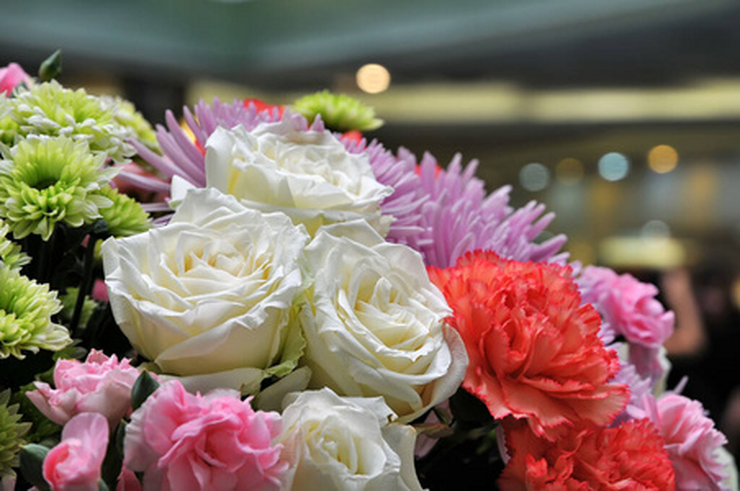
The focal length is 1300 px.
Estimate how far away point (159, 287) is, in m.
0.40
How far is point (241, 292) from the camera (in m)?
0.40
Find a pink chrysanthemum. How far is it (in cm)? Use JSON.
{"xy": [477, 218], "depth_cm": 52.0}
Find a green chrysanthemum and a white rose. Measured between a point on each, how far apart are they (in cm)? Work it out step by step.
Green chrysanthemum: at (71, 118), depth ≈ 46.7 cm
White rose: at (295, 175), depth ≈ 45.4 cm
Offset across the image ≈ 8.4 cm
Depth offset = 46.7 - 45.4 = 1.3 cm
Straight-line distance = sqrt(offset across the image^2 + depth offset^2) = sqrt(8.4^2 + 1.3^2) = 8.5 cm
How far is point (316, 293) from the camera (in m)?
0.41
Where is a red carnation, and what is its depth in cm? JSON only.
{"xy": [531, 342], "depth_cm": 44.0}
